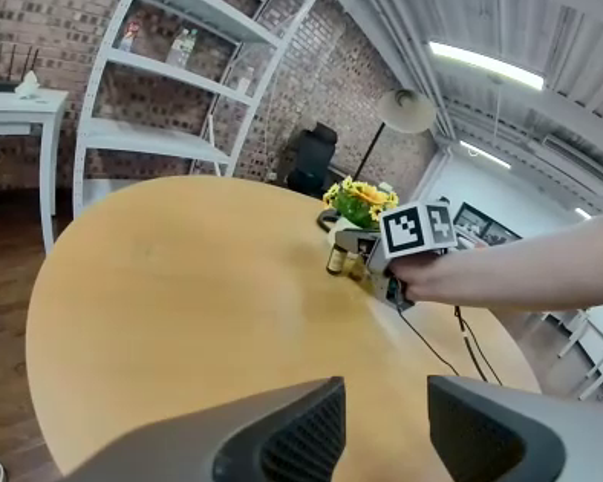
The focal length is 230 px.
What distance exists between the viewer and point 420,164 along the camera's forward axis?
5207mm

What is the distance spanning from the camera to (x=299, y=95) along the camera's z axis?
92.64 inches

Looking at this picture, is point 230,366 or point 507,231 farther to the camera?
point 507,231

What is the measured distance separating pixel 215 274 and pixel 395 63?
3808 millimetres

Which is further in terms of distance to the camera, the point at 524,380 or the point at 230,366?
the point at 524,380

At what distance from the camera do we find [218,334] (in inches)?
9.61

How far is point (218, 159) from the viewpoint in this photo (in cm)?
161.5

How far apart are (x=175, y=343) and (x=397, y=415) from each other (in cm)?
24.2

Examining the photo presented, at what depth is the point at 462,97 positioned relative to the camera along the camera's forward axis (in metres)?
3.202

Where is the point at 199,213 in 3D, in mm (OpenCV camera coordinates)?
(-202, -54, 471)

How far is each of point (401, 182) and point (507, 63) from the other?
3.976 m

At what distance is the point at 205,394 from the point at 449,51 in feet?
9.325

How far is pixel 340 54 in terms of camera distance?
7.458 ft

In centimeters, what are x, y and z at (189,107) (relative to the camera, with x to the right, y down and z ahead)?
(-96.4, -106.1, 180.2)

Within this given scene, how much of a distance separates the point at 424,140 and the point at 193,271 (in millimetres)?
5720

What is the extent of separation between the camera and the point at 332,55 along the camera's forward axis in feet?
7.369

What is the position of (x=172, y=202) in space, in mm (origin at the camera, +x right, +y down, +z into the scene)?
(-261, -76, 469)

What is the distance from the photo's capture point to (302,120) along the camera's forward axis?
2570mm

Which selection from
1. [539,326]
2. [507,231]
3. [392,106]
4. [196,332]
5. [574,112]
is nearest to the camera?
[196,332]

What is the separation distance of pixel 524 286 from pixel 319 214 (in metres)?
0.630

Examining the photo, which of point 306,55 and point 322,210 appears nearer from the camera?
point 322,210

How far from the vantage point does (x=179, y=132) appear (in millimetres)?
1843

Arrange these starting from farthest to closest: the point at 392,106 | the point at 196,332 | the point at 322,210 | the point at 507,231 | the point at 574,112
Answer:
1. the point at 507,231
2. the point at 574,112
3. the point at 322,210
4. the point at 392,106
5. the point at 196,332
